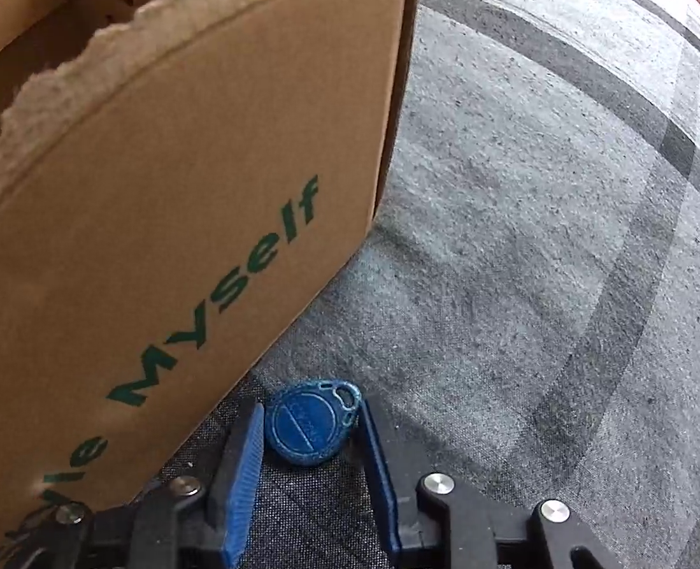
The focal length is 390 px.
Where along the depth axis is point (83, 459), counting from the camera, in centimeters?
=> Roughly 6.5cm
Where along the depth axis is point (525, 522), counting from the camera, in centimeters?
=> Roughly 6.7cm
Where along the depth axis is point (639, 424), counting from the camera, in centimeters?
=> Roughly 12.0cm
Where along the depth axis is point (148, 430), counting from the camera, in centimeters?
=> Roughly 8.5cm
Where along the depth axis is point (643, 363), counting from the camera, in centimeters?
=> Roughly 13.0cm
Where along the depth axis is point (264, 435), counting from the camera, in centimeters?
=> Roughly 11.5cm
